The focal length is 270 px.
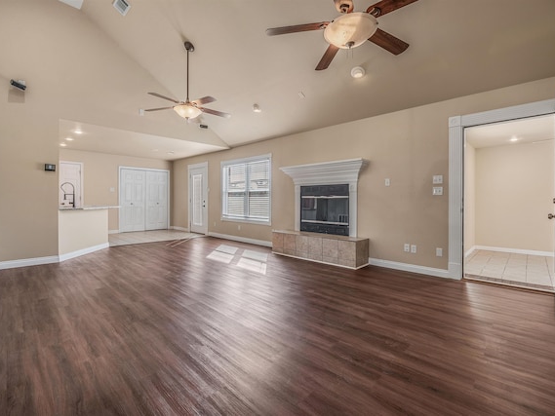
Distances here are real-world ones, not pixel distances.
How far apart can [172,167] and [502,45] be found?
932 centimetres

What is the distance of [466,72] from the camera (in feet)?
11.7

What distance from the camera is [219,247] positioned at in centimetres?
634

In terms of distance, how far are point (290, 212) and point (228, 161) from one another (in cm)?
266

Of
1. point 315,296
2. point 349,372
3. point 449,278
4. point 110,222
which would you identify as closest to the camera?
point 349,372

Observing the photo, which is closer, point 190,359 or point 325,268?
point 190,359

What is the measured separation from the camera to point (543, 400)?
159 centimetres

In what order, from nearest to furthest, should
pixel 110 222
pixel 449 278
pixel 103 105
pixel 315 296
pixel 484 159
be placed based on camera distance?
pixel 315 296 → pixel 449 278 → pixel 103 105 → pixel 484 159 → pixel 110 222

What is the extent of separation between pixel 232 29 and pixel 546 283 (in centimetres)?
562

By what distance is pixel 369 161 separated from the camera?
191 inches

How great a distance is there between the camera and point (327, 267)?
4617mm

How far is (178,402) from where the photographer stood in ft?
4.91

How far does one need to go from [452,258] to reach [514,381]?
248 cm

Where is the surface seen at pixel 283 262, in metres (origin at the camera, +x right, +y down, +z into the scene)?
(0.10, 0.99, 4.95)

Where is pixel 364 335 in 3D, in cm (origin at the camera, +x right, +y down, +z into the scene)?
(72, 106, 231)

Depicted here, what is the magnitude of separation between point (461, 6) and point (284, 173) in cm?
403

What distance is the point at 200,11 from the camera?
3807 millimetres

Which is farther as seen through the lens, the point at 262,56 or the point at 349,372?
the point at 262,56

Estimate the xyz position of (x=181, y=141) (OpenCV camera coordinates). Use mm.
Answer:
(-2390, -1651, 6733)

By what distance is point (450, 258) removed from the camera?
401 centimetres

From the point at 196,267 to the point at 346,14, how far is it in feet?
12.8

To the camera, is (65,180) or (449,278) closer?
(449,278)

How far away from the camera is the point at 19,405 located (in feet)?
4.73
